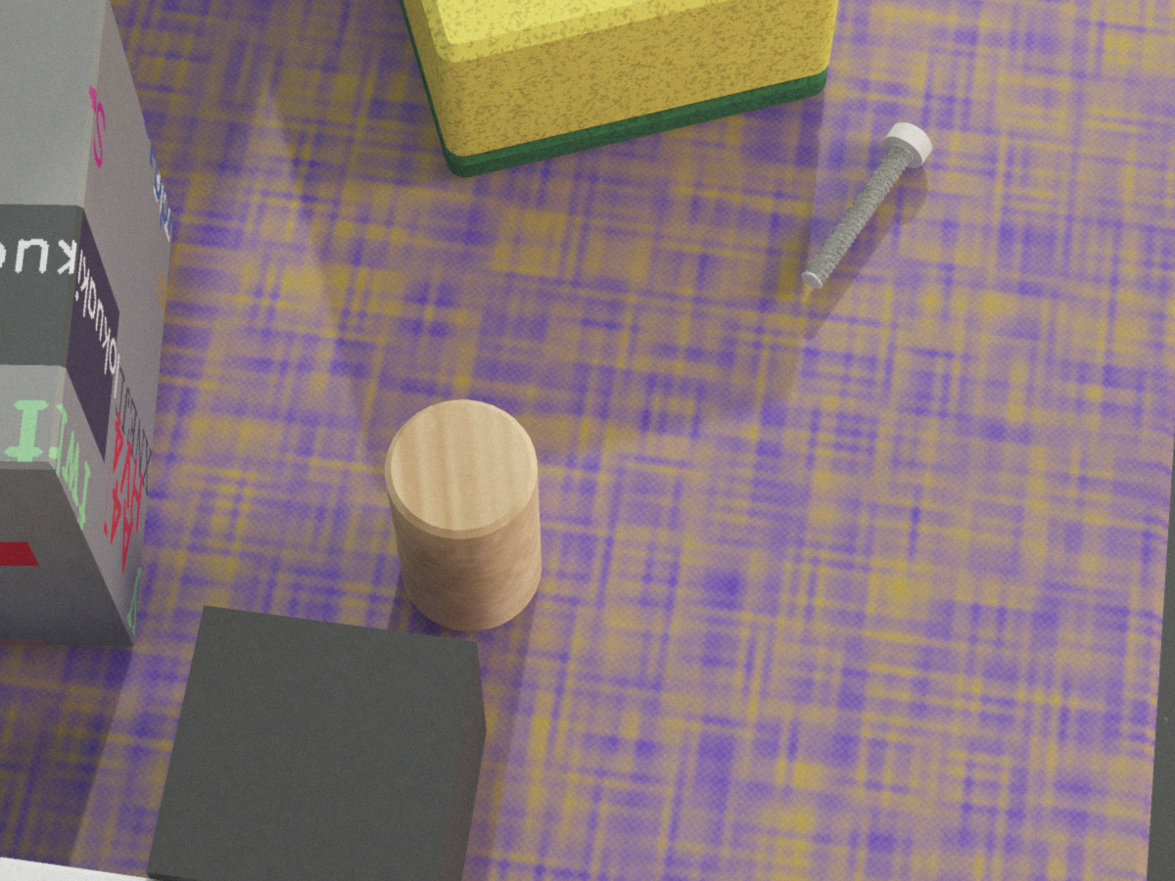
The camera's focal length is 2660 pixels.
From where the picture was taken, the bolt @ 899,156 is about 44.5 cm away.
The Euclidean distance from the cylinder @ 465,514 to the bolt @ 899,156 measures 11.1 cm.
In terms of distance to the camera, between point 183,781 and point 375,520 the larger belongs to point 375,520.
